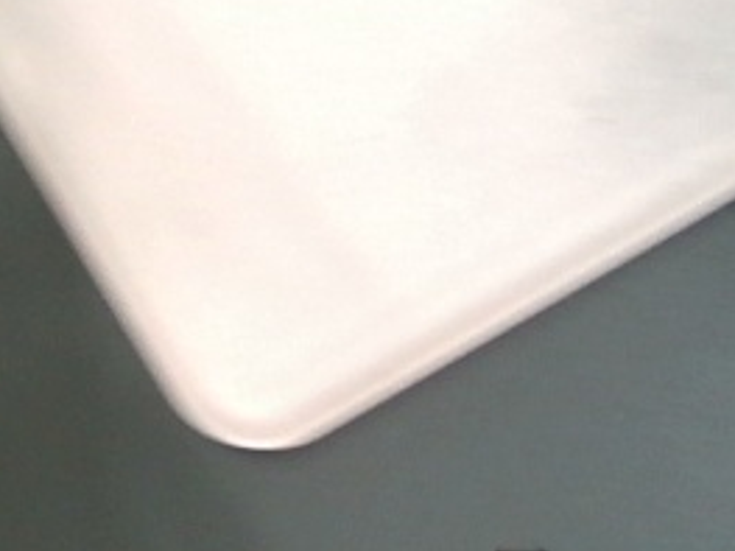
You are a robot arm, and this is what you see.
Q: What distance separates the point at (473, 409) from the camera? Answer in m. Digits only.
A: 0.394
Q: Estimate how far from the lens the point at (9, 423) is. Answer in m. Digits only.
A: 0.396
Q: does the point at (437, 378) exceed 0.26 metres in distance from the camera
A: Yes.
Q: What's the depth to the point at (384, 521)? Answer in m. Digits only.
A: 0.400
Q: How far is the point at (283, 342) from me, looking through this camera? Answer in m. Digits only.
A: 0.391
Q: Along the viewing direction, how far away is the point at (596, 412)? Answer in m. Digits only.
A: 0.394
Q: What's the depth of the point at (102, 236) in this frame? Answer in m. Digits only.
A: 0.385
